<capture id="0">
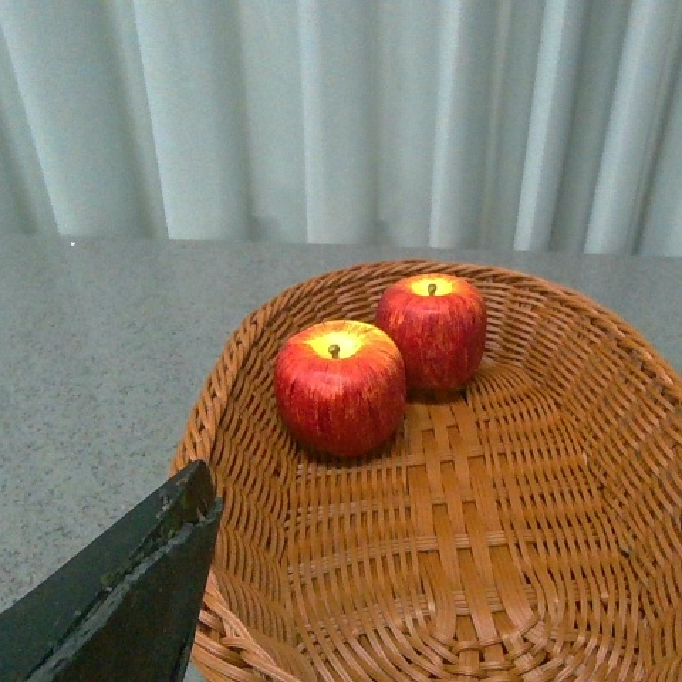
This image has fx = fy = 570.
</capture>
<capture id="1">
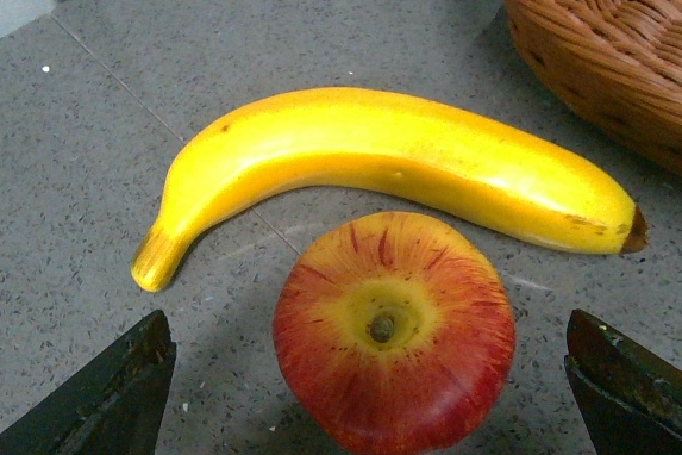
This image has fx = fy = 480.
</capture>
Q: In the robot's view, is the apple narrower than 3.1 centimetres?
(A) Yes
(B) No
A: (B)
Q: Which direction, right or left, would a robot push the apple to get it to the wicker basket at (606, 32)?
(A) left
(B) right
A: (B)
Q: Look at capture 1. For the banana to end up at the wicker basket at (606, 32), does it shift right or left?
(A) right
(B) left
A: (A)
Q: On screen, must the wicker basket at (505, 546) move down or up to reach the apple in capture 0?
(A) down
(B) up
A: (B)
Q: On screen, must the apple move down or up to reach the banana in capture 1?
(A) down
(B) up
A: (B)
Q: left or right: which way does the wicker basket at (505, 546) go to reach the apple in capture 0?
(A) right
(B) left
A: (B)
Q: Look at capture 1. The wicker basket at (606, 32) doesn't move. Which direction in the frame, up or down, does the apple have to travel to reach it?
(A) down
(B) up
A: (B)
